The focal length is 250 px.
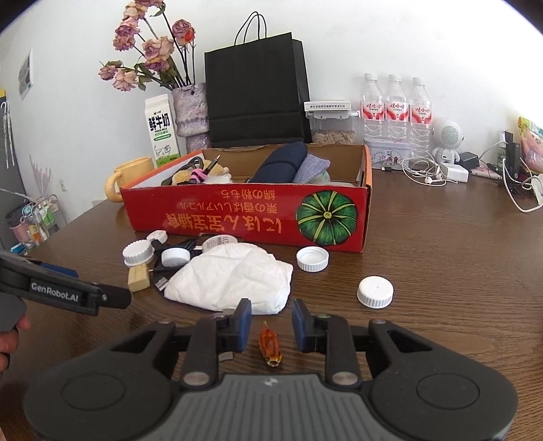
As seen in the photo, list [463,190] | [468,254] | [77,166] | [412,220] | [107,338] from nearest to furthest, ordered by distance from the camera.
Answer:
[107,338], [468,254], [412,220], [463,190], [77,166]

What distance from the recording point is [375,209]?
32.9cm

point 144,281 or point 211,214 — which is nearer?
point 144,281

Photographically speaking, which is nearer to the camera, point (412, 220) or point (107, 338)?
point (107, 338)

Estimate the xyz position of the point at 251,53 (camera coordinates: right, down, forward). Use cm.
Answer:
(-5.0, -46.2, 47.9)

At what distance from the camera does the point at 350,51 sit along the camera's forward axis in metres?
0.477

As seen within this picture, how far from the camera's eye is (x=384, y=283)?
0.191 meters

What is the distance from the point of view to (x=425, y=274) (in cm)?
20.6

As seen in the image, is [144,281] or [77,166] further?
[77,166]

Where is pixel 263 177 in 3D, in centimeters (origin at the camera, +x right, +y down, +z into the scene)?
(-1.1, -8.9, 32.6)

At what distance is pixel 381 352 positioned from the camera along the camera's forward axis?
6.9 centimetres

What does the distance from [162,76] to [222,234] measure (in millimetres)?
591

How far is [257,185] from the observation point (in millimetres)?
238

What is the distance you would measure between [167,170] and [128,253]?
0.198m

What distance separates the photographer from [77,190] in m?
1.174

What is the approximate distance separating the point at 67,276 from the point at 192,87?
0.613 meters

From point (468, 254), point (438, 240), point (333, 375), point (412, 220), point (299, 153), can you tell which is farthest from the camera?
point (299, 153)

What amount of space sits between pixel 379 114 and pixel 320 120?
15.2 centimetres

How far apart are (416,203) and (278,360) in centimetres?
32.0

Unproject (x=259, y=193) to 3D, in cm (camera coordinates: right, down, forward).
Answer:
(-1.3, -5.0, 24.3)

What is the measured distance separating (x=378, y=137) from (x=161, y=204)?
1.611 ft

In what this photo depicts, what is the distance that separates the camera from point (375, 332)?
8.0 cm

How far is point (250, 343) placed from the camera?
0.550ft
